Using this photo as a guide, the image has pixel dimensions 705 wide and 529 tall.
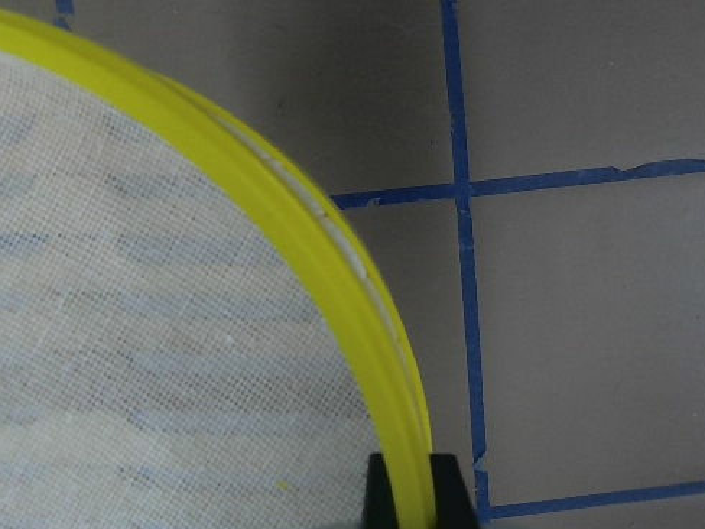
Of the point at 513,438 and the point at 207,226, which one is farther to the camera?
the point at 513,438

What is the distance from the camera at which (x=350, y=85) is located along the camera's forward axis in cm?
42.7

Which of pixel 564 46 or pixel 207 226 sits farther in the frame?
pixel 564 46

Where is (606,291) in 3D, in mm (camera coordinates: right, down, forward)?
(175, 18, 460)

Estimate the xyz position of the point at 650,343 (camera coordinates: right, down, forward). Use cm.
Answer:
(20.9, 5.5, 46.9)

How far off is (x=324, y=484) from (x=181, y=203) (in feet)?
0.26

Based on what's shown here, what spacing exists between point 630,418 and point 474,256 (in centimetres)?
16.7

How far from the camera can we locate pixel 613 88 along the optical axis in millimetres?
434

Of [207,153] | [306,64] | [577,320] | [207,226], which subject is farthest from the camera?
[577,320]

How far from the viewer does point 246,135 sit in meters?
0.13

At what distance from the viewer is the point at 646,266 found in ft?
1.50

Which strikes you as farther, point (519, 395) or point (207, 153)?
point (519, 395)

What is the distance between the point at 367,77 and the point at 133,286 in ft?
0.96

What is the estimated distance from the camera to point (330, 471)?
16.9cm

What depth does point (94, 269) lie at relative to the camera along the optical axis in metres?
0.17

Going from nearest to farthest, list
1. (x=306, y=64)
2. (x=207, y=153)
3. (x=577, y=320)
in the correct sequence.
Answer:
(x=207, y=153) → (x=306, y=64) → (x=577, y=320)

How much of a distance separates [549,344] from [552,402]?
0.04 meters

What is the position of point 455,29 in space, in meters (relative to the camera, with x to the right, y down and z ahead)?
(0.065, -0.149, 0.423)

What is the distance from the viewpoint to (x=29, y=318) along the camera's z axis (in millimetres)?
177

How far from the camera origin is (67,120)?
0.16 meters

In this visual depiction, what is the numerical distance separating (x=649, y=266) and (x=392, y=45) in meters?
0.23

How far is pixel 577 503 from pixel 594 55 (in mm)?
316

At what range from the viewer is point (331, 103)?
0.43m
